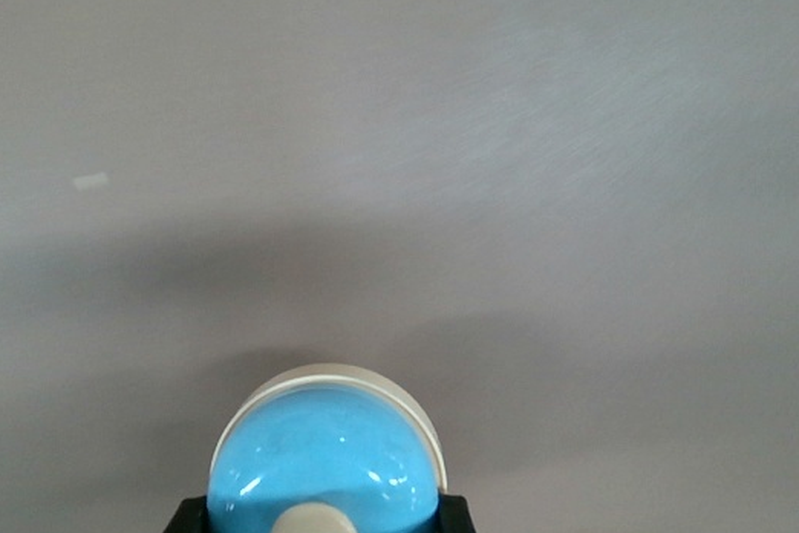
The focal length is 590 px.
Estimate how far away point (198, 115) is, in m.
0.21
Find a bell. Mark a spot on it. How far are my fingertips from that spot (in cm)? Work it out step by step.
Where the fingertips would meet: pixel (322, 523), depth ≈ 16.4 cm
Bell: pixel (323, 510), depth ≈ 12.5 cm
Forward = object depth - fingertip depth = 12.5 - 16.4 = -3.9 cm
Right of the fingertips ≈ 0.3 cm
Down from the fingertips ≈ -1.7 cm
Total distance = √(forward² + right² + down²) = √((-3.9)² + 0.3² + (-1.7)²) = 4.3 cm
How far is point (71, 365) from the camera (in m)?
0.23
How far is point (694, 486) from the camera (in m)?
0.23
